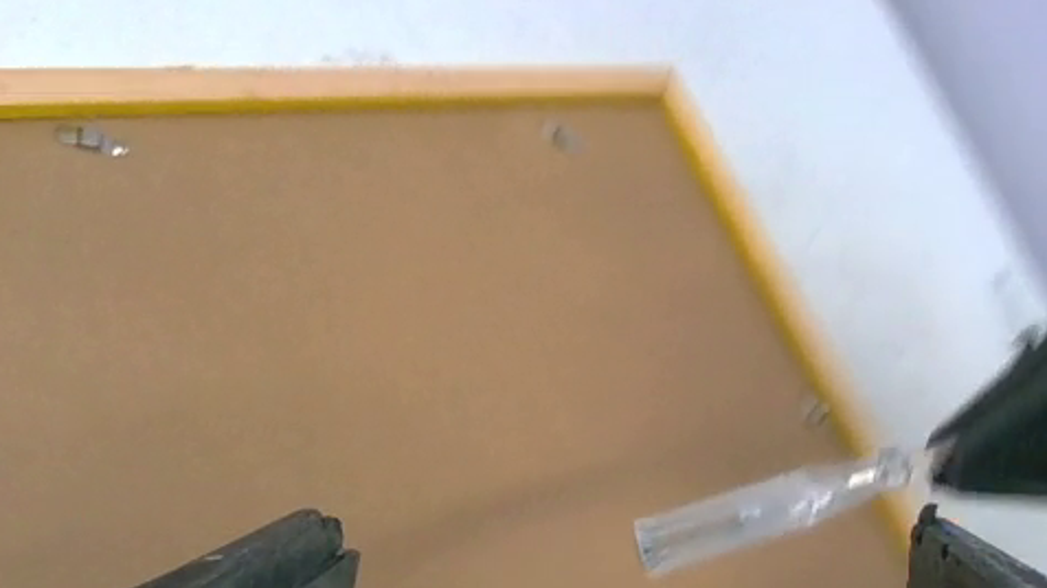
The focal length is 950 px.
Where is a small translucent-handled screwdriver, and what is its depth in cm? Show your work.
Location: (780, 505)
Opposite edges: (639, 551), (930, 457)
Span in the image = √((930 - 639)² + (551 - 457)²) = 306 px
Real span ≈ 8.0 cm
Distance from the camera = focal length · real span / span in the image = 950 · 8.0 / 306 = 24.8 cm
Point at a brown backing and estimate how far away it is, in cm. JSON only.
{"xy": [398, 319], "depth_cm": 38.4}
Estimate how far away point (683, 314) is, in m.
0.485
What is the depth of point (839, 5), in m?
0.758
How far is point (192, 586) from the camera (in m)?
0.105
